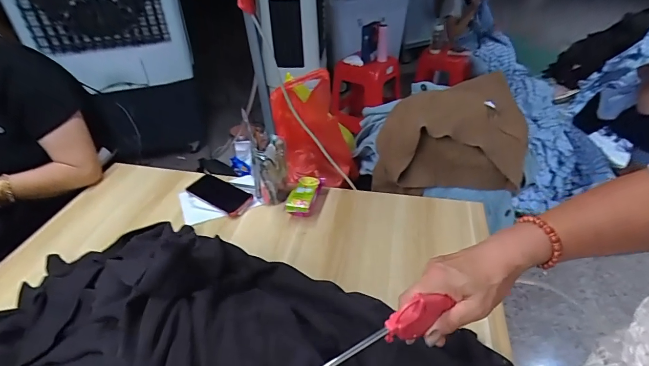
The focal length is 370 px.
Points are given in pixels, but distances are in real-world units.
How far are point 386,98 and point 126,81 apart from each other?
5.394 ft

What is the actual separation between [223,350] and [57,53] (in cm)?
190.8

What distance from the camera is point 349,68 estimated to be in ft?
6.814

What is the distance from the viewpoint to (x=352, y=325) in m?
0.477

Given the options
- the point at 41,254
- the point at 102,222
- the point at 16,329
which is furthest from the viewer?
the point at 102,222

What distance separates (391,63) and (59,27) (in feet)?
5.437

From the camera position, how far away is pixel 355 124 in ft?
7.371

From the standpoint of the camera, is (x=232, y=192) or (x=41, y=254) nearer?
(x=41, y=254)

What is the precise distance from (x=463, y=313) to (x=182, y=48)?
1895 millimetres

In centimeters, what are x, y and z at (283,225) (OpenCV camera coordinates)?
(-9.3, 9.5, 83.6)

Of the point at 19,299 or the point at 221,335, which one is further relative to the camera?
the point at 19,299

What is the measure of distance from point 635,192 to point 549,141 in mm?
1795

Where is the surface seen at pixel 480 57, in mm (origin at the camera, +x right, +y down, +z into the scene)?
(1107, -892, 2635)

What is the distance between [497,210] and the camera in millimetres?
1034

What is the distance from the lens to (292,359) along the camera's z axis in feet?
1.319

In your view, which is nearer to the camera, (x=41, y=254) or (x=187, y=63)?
(x=41, y=254)

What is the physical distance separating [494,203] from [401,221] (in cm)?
30.4

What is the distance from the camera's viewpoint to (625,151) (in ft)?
7.273

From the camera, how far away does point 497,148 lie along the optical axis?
2.992 feet

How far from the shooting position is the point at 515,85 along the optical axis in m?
2.573

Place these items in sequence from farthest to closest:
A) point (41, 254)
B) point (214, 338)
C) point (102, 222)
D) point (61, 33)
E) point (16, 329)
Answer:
point (61, 33) → point (102, 222) → point (41, 254) → point (16, 329) → point (214, 338)

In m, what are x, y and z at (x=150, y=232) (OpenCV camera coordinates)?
(-0.294, 0.083, 0.627)

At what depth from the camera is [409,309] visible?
0.345 metres
